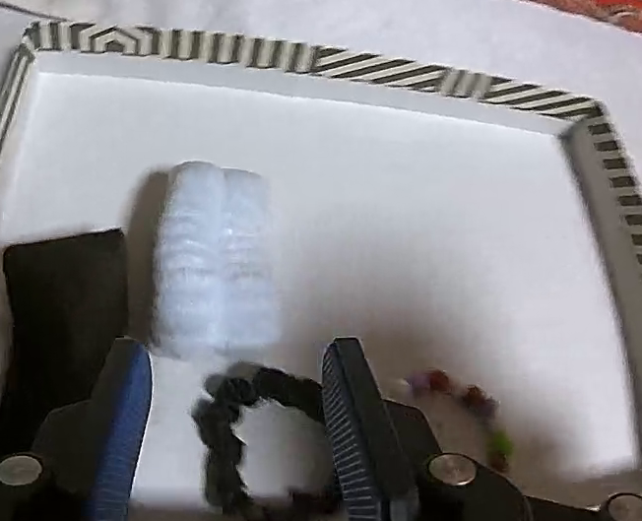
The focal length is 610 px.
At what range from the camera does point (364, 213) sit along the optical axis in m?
0.29

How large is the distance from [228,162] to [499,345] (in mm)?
156

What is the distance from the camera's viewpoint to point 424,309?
27.5 cm

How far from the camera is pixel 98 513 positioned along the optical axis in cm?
7.4

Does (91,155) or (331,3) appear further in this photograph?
(331,3)

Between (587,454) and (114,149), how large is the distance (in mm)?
270

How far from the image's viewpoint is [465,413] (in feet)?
0.84

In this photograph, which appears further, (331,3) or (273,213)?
(331,3)

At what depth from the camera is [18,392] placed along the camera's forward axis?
0.18 metres

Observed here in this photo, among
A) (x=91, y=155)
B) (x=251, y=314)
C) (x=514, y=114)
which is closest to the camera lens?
(x=251, y=314)

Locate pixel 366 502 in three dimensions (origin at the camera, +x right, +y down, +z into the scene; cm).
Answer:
(0.7, 3.5, 8.3)

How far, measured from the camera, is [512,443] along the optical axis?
25.4cm

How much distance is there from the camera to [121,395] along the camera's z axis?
9.7 centimetres

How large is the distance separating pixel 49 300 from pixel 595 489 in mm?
252

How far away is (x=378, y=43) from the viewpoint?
0.36 metres

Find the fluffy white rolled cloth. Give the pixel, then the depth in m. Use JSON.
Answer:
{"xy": [216, 264], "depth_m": 0.221}

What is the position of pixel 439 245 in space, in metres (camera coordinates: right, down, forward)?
(0.058, -0.007, 0.294)

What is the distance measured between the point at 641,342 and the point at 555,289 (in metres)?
0.06
